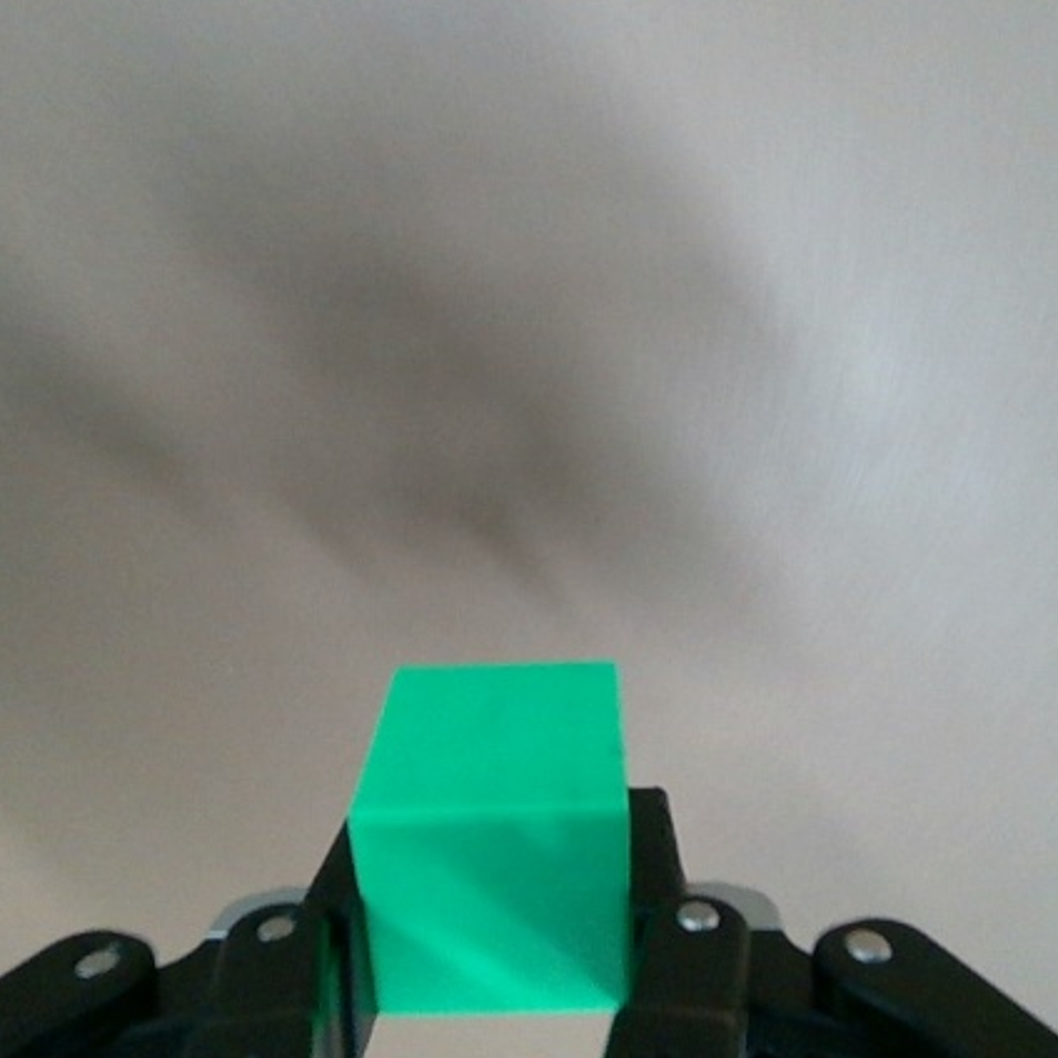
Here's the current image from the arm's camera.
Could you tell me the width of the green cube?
Approximately 0.036 m
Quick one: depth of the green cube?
Approximately 0.124 m
